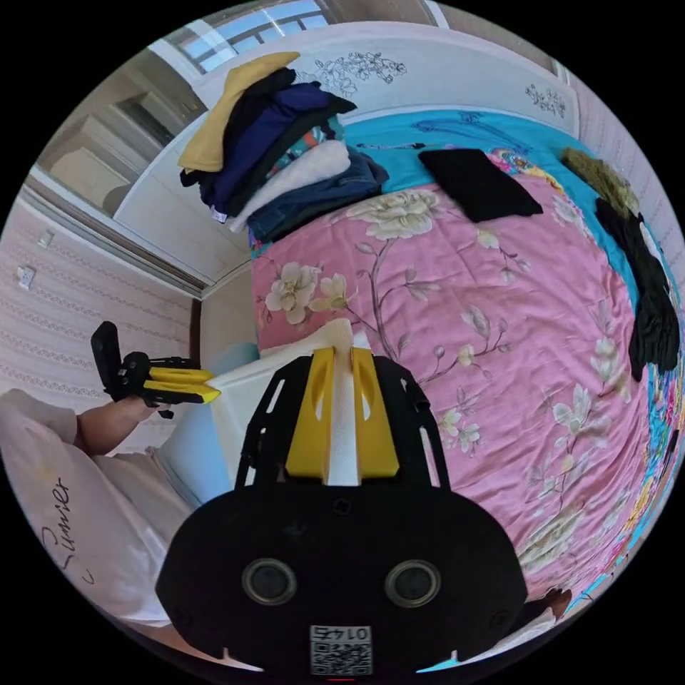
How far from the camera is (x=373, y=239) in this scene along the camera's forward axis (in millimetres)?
362

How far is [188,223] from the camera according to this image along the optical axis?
2.972ft

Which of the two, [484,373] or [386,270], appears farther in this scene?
[386,270]

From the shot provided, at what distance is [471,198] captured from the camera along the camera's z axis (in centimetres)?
31.1

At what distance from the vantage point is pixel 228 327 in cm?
135.6

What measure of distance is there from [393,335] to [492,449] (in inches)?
9.70

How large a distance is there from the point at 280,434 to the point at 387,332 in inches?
10.72

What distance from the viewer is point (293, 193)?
37.4cm

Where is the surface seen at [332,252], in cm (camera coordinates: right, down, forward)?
(-1.7, -19.6, 38.1)

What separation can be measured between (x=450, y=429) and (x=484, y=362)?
4.58 inches

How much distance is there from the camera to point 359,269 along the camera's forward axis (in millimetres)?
353

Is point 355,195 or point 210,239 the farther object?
point 210,239

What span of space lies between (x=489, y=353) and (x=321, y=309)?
0.297 meters

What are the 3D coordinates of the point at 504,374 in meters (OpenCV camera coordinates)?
(0.256, 0.040, 0.251)

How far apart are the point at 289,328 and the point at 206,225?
4.028ft

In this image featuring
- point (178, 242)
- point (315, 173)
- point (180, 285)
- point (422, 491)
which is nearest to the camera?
point (422, 491)

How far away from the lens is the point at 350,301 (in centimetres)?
34.5

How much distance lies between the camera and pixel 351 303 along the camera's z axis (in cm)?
34.4

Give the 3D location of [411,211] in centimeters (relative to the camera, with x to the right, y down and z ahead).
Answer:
(15.4, -29.7, 36.1)

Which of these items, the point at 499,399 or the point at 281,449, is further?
the point at 499,399

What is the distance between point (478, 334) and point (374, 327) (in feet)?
0.558

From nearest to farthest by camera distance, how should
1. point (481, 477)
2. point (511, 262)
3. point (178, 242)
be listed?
point (481, 477) < point (511, 262) < point (178, 242)

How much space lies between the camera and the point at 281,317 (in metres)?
0.394
